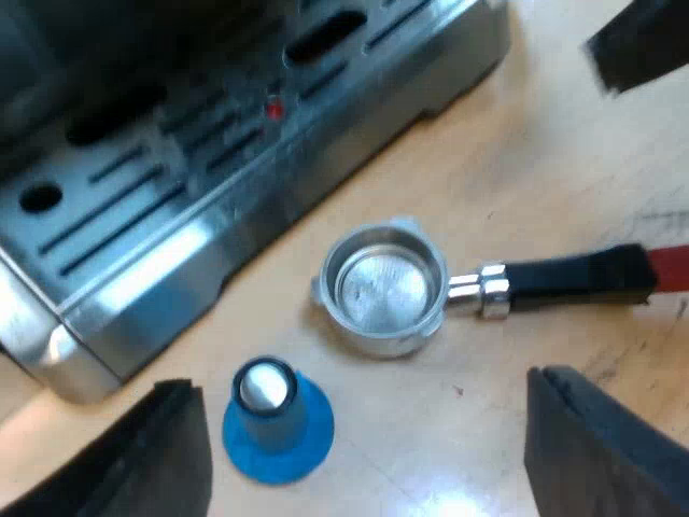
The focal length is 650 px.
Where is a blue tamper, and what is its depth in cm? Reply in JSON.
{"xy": [277, 420], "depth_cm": 24.2}
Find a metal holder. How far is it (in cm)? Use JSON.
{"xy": [384, 289], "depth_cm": 31.6}
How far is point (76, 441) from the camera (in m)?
0.30
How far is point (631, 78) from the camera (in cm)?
19.4
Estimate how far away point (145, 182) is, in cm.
30.2
